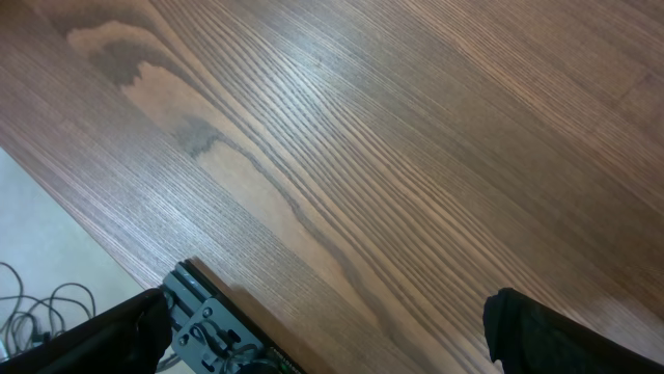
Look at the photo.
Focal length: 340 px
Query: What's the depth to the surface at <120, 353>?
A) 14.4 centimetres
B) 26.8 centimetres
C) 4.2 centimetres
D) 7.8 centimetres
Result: D)
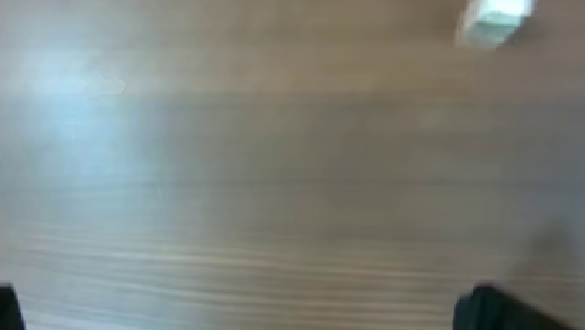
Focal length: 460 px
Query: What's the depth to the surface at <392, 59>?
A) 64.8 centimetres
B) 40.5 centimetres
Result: B)
